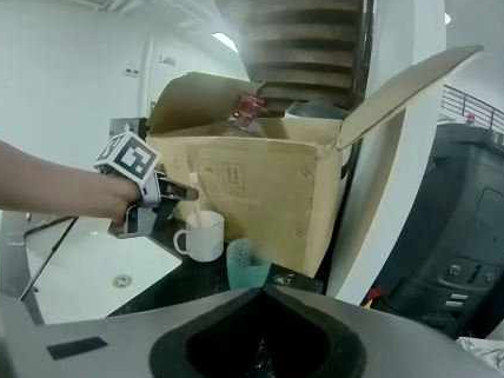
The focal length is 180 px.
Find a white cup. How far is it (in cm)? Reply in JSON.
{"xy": [203, 238], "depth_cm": 34.1}
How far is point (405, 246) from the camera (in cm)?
57.6
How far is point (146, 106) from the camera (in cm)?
210.8
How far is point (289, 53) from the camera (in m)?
1.557
